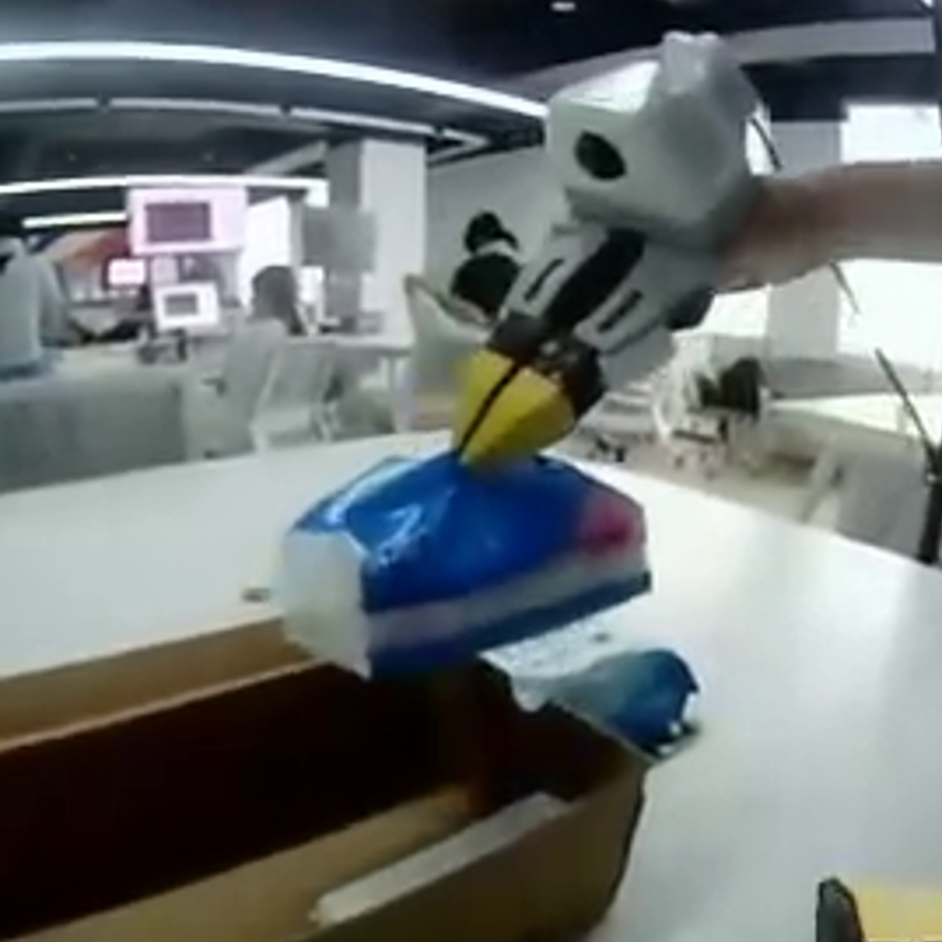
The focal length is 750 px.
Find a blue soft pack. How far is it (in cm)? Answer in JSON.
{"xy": [432, 565], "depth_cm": 25.5}
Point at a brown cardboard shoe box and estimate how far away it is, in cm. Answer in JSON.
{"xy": [145, 814], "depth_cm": 33.1}
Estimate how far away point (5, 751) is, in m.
0.288
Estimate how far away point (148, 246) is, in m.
3.211
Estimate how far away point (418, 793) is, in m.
0.410
